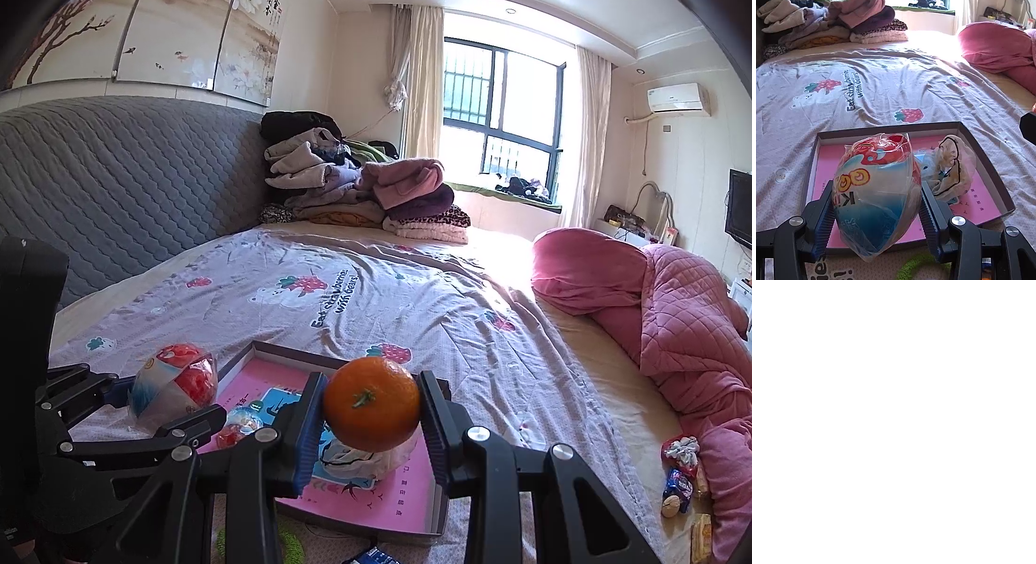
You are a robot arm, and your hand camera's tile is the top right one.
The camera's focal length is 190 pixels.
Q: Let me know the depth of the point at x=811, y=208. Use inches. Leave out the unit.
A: 3.3
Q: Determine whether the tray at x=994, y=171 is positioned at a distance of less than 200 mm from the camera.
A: Nope
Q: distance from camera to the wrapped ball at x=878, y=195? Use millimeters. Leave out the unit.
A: 78
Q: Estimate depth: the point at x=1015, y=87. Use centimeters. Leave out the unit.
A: 65.4
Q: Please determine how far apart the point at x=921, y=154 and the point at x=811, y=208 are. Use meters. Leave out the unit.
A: 0.276
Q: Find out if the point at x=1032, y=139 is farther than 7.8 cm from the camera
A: Yep
